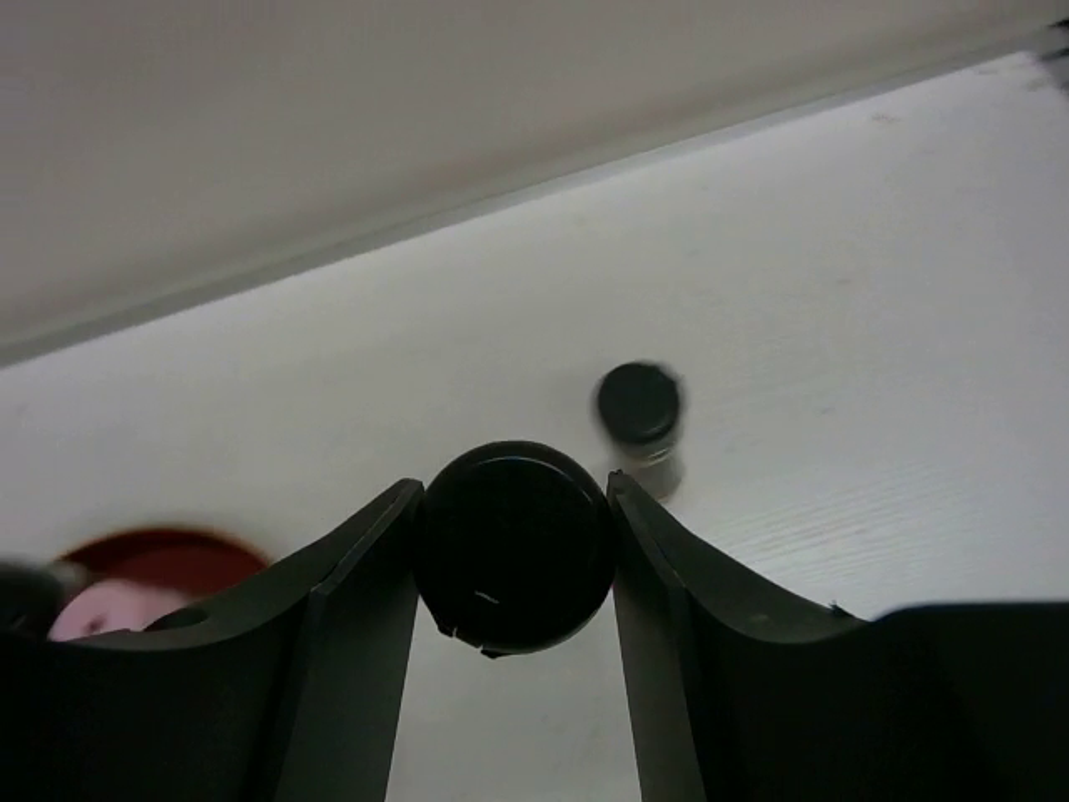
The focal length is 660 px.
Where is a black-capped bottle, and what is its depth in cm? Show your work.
Position in the image: (513, 547)
Edges: (503, 454), (521, 652)
Apparent span = sqrt((521 - 503)^2 + (652 - 454)^2) = 199 px
Real span: about 3.9 cm
Distance = focal length * real span / apparent span = 660 * 3.9 / 199 = 12.9 cm
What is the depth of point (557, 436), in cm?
40.6
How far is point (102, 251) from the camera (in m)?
0.507
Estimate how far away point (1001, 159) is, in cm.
42.2
